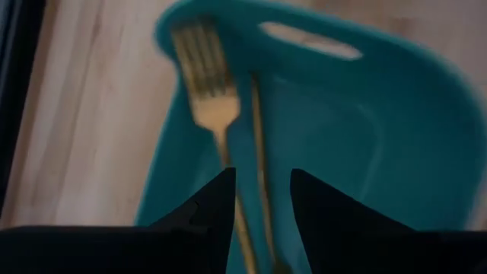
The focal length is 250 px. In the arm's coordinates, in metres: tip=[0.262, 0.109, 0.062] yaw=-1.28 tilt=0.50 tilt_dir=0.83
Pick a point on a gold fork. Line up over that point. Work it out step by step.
Gold fork: pixel (210, 86)
Spot straight below the gripper: (286, 173)
Error right in the image ≈ -0.032 m
Error up in the image ≈ 0.049 m
Image right, in the arm's axes = (cos(yaw), sin(yaw)) = (cos(-1.28), sin(-1.28)) = (0.287, -0.958)
Image up, in the arm's axes = (-sin(yaw), cos(yaw)) = (0.958, 0.287)
Move = error right × image right + error up × image up = -0.032 × (0.287, -0.958) + 0.049 × (0.958, 0.287) = (0.038, 0.045) m
Target = tip + move = (0.262, 0.109) + (0.038, 0.045) = (0.300, 0.154) m
Length of the move = √(0.038² + 0.045²) = 0.059 m
Lined up before moving (within 0.02 m)? 0.059 ≥ 0.02, so no
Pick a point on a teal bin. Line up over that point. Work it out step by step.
Teal bin: pixel (373, 118)
Spot straight below the gripper: (286, 173)
Error right in the image ≈ 0.058 m
Error up in the image ≈ 0.036 m
Image right, in the arm's axes = (cos(yaw), sin(yaw)) = (cos(-1.28), sin(-1.28)) = (0.287, -0.958)
Image up, in the arm's axes = (-sin(yaw), cos(yaw)) = (0.958, 0.287)
Move = error right × image right + error up × image up = 0.058 × (0.287, -0.958) + 0.036 × (0.958, 0.287) = (0.051, -0.045) m
Target = tip + move = (0.262, 0.109) + (0.051, -0.045) = (0.313, 0.064) m
Length of the move = √(0.051² + (-0.045)²) = 0.068 m
Lined up before moving (within 0.02 m)? 0.068 ≥ 0.02, so no
